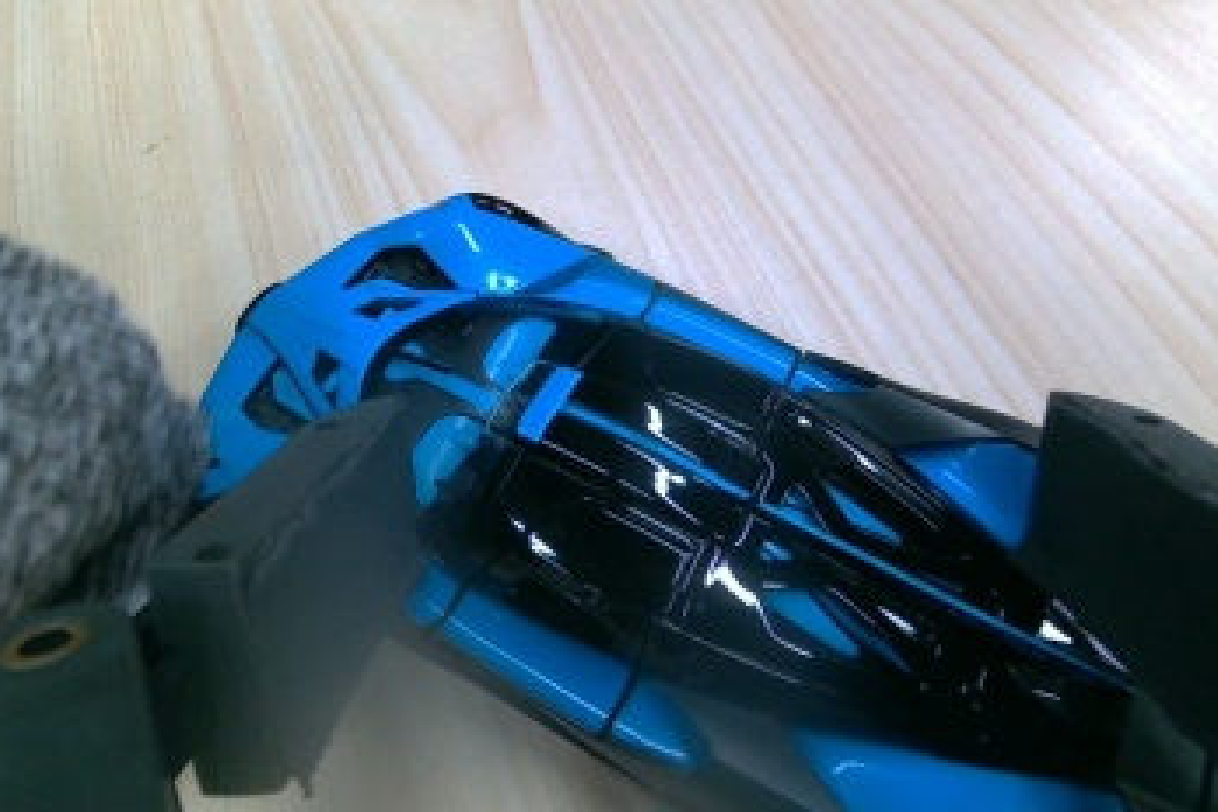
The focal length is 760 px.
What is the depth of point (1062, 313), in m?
0.145
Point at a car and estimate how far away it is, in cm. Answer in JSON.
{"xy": [719, 530], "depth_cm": 8.7}
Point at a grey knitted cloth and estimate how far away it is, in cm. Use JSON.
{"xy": [57, 439], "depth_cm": 8.0}
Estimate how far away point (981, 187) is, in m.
0.161
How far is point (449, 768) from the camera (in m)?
0.109
